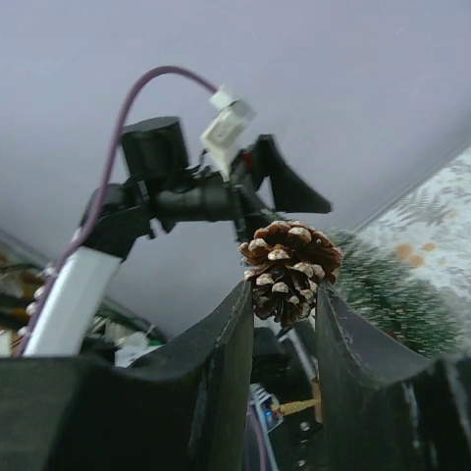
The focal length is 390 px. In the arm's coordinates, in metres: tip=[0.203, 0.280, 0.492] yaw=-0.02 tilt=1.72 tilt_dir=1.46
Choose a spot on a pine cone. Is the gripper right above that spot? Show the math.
Pine cone: pixel (293, 255)
Where the gripper would land: (285, 292)
Offset right in the image ≈ 0.005 m
Offset up in the image ≈ 0.017 m
Image right, in the arm's axes = (cos(yaw), sin(yaw)) = (cos(-0.02), sin(-0.02)) = (1.000, -0.020)
Image up, in the arm's axes = (-sin(yaw), cos(yaw)) = (0.020, 1.000)
Move = offset right * image right + offset up * image up = 0.005 * (1.000, -0.020) + 0.017 * (0.020, 1.000) = (0.005, 0.017) m
Target = tip + move = (0.203, 0.280) + (0.005, 0.017) = (0.208, 0.297) m
Distance to move = sqrt(0.005^2 + 0.017^2) = 0.018 m
Lined up (within 0.02 m)? 0.018 < 0.02, so yes
